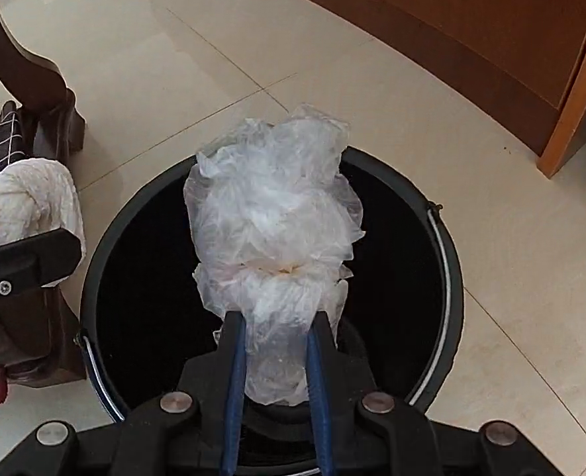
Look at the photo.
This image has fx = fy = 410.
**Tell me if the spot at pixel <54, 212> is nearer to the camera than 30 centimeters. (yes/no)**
yes

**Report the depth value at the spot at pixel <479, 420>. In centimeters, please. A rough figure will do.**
40 centimeters

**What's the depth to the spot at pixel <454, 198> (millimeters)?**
548 millimeters

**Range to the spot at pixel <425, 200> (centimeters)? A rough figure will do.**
26 centimeters

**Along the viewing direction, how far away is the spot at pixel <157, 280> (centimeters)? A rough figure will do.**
32 centimeters

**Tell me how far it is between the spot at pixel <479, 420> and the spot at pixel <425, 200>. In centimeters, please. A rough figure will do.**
30 centimeters

